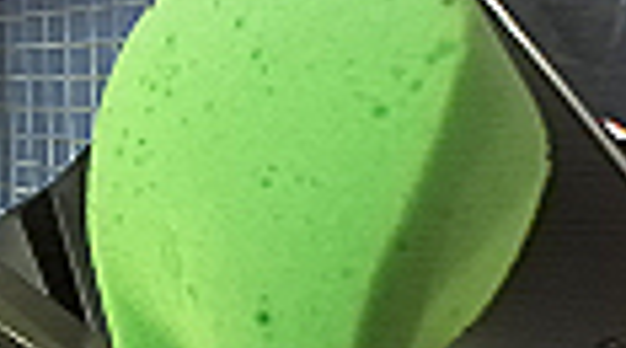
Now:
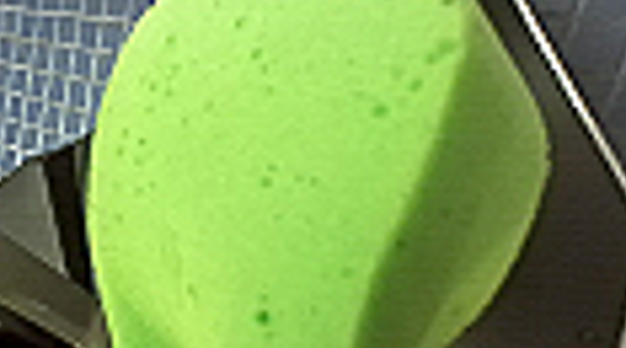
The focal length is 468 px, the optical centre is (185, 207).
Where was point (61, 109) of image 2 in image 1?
[47, 143]
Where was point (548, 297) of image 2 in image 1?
[557, 306]
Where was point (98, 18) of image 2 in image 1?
[64, 45]
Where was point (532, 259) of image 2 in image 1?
[531, 265]
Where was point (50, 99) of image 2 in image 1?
[35, 134]
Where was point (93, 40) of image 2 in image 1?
[63, 68]
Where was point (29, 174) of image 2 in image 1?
[9, 229]
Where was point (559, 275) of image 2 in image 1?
[565, 280]
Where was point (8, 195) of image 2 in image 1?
out of view
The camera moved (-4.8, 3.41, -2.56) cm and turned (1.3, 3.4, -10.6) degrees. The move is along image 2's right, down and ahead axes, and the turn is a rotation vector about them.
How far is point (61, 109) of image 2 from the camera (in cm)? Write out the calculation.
Same point in image 1: (47, 143)
Lens distortion: small
Without the rotation = (47, 143) rotated by (-1.3, -3.4, 10.6) degrees = (30, 125)
Shift in x = 30 − 61 = -31 px
Pixels from centre = 30 − 185 = -155 px
Depth = (focal length × move right − pixels from centre × move ahead) ÷ shift = (468 × (-4.8) − (-155) × (-2.56)) ÷ (-31) = (-2246.4 − 396.8) ÷ (-31) = -2643.2 ÷ (-31) = 85.3 cm
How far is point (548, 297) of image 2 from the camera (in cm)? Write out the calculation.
Same point in image 1: (557, 306)
Lens distortion: small
Without the rotation = (557, 306) rotated by (-1.3, -3.4, 10.6) degrees = (492, 375)
Shift in y = 375 − 297 = 78 px
Pixels from centre = 375 − 207 = 168 px
Depth = (focal length × move down − pixels from centre × move ahead) ÷ shift = (468 × 3.41 − 168 × (-2.56)) ÷ 78 = (1595.88 − (-430.08)) ÷ 78 = 2025.96 ÷ 78 = 26.0 cm
